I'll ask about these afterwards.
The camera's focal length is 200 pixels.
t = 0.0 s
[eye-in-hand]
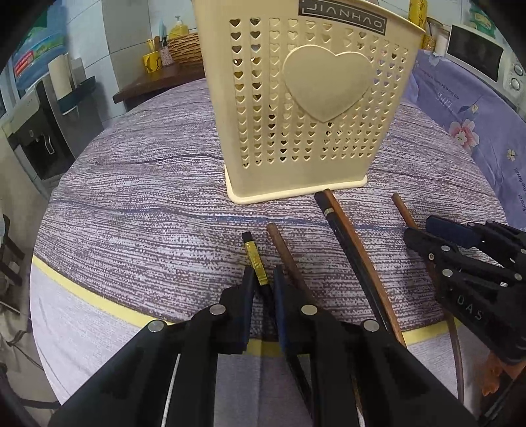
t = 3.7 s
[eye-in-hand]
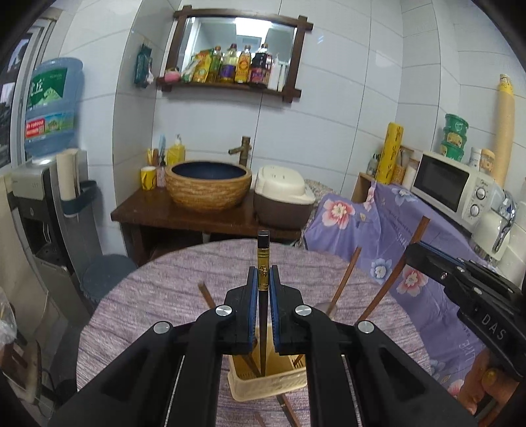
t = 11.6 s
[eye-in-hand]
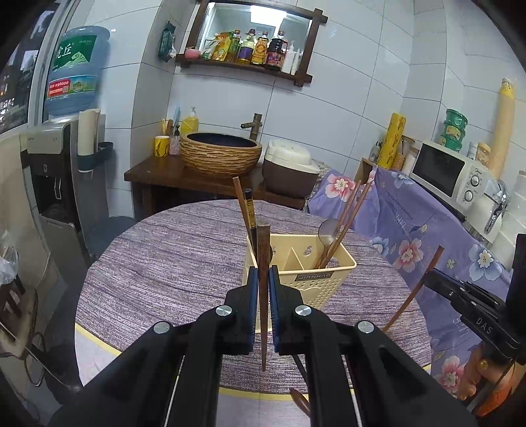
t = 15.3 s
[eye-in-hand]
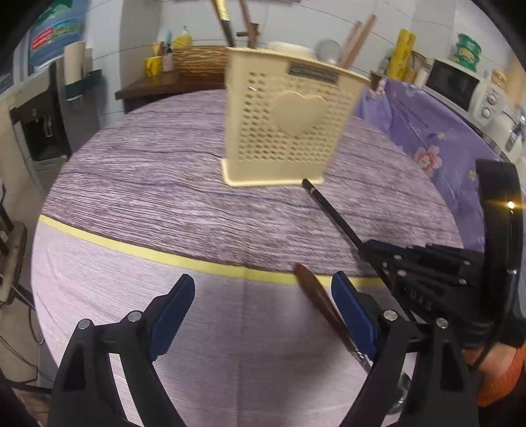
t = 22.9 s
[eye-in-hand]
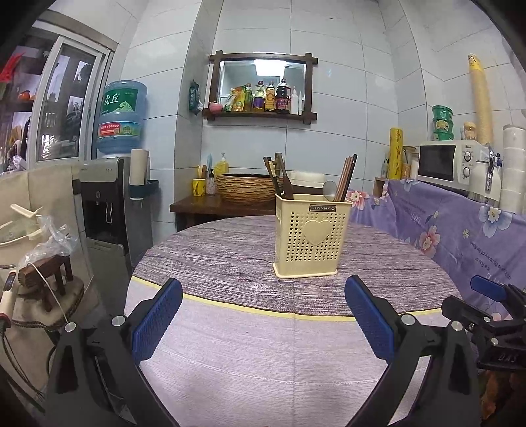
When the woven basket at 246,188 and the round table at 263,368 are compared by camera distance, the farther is the woven basket.
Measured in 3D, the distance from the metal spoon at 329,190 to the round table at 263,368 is 34.7cm.
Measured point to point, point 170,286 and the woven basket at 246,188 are 88.2cm apart.
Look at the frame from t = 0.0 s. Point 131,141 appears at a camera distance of 23.2cm.
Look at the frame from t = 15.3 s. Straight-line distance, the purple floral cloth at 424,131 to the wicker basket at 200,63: 92.3cm.
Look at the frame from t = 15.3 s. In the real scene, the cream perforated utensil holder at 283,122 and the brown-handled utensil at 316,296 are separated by 16.2cm, point to point.
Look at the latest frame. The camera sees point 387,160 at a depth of 121.4cm.
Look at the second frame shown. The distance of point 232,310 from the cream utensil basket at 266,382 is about 17.3cm.
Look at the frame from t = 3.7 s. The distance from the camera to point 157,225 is 69.9cm.
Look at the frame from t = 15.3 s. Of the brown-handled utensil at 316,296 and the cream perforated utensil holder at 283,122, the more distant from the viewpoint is the cream perforated utensil holder.
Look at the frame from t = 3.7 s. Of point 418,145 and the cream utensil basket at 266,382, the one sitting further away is point 418,145.
